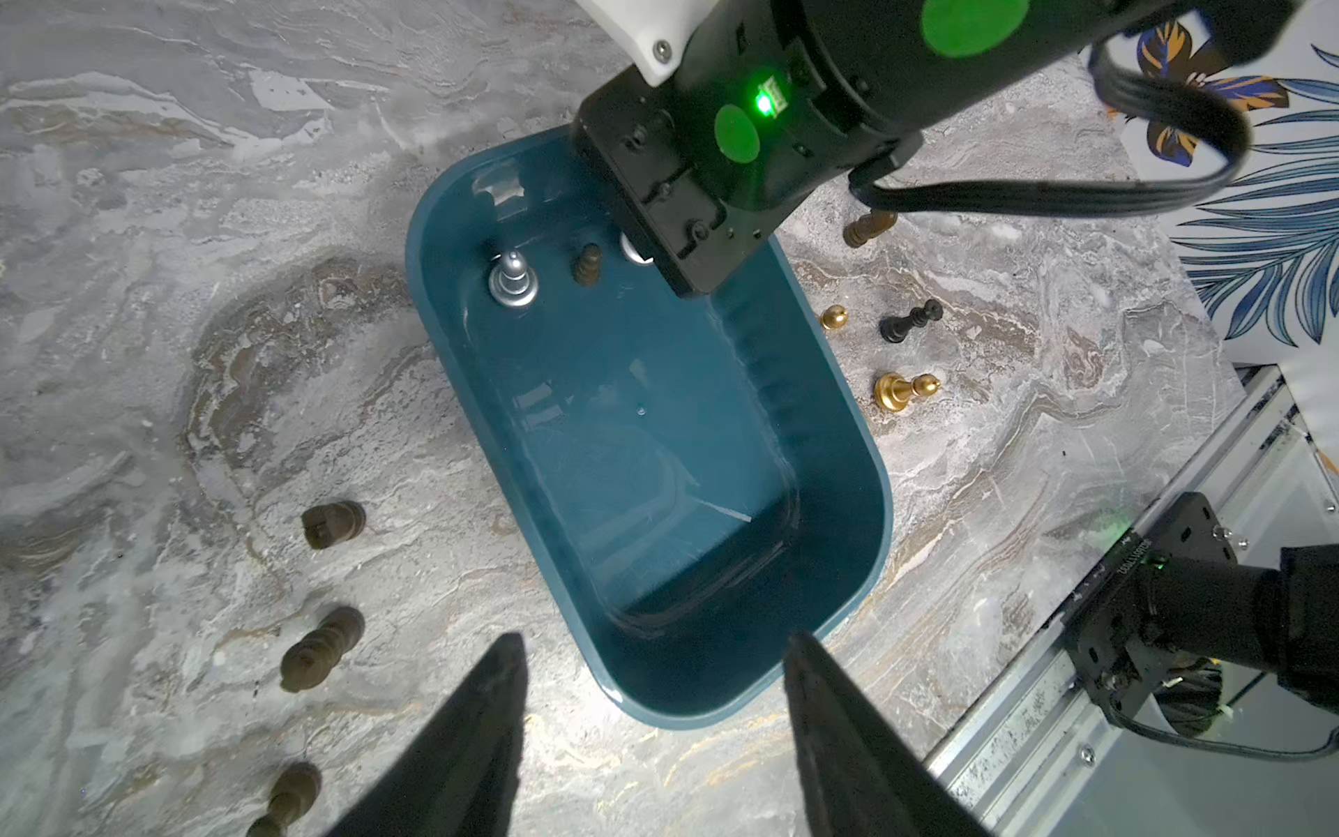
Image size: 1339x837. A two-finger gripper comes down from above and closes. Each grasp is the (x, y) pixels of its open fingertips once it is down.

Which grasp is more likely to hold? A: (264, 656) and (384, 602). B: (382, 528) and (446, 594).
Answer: A

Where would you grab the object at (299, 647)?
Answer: [[298, 605], [363, 677]]

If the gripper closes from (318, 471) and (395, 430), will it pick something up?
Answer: No

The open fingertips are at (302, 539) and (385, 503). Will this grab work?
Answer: Yes

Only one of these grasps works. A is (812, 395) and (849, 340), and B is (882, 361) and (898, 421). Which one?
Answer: B

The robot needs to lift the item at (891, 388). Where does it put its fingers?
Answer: [[878, 367], [914, 413]]

